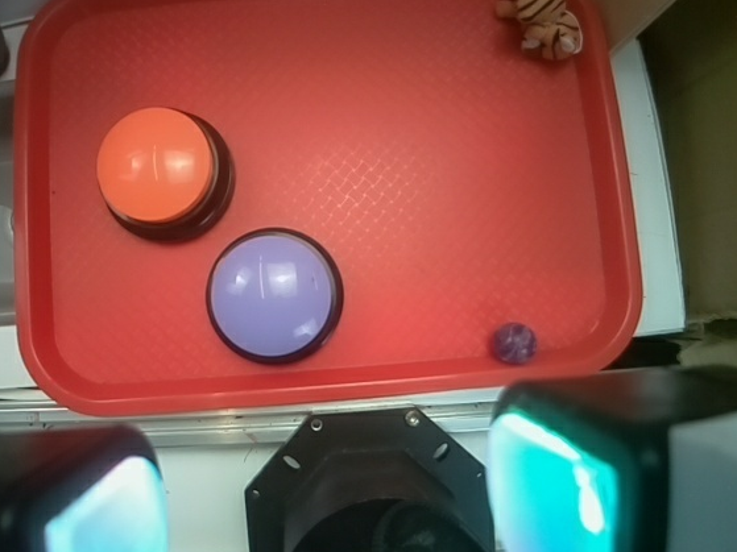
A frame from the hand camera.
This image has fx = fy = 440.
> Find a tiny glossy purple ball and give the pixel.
(513, 343)
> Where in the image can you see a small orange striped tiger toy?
(545, 15)
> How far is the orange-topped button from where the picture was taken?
approx. 0.251m
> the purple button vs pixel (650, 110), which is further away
pixel (650, 110)
